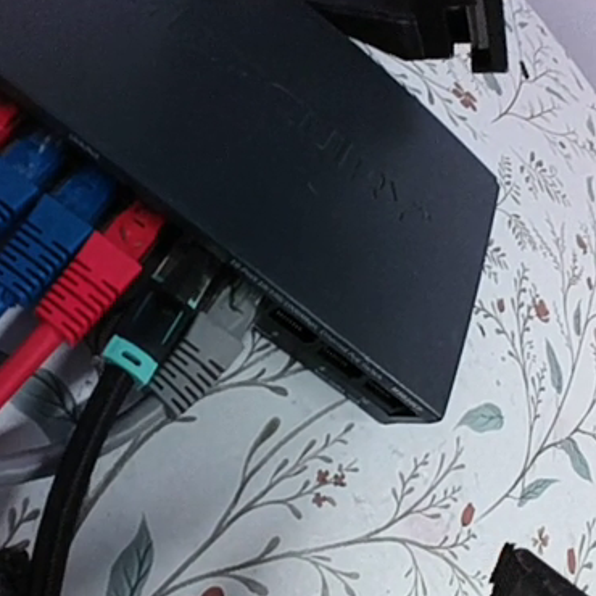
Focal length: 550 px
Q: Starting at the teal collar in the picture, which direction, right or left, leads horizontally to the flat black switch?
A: right
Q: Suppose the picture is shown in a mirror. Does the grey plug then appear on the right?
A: yes
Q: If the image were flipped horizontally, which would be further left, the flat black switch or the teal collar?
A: the flat black switch
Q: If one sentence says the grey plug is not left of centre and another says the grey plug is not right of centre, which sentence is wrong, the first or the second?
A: the first
